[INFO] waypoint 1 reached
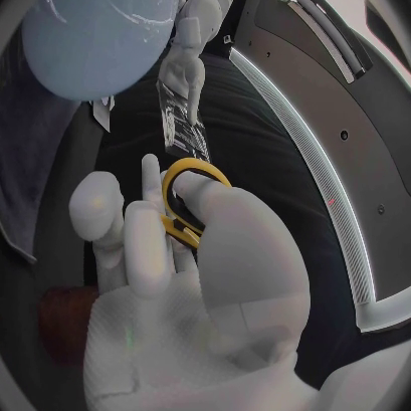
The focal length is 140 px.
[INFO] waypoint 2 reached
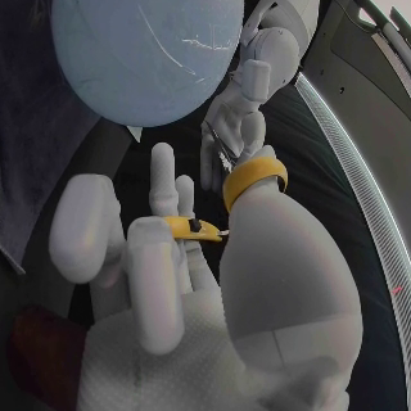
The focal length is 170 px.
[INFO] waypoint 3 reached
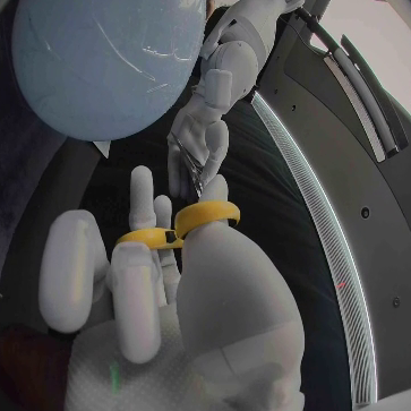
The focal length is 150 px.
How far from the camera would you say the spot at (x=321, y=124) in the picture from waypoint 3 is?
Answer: That's 129.4 cm.
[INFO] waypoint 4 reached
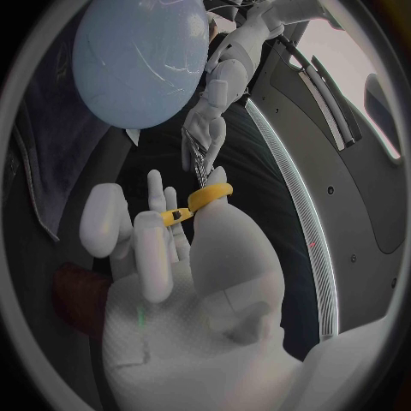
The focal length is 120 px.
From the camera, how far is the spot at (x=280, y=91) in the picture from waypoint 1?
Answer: About 131.9 cm from the camera.
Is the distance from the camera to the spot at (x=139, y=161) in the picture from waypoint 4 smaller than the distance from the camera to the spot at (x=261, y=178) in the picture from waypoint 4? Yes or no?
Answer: yes
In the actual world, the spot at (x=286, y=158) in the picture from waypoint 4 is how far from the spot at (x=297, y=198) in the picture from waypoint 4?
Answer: About 48.8 cm apart.
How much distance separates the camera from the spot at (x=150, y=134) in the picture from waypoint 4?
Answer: Estimated at 82.4 cm.
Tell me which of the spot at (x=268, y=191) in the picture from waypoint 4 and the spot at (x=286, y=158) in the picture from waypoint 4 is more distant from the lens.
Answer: The spot at (x=286, y=158) in the picture from waypoint 4, it's more distant.
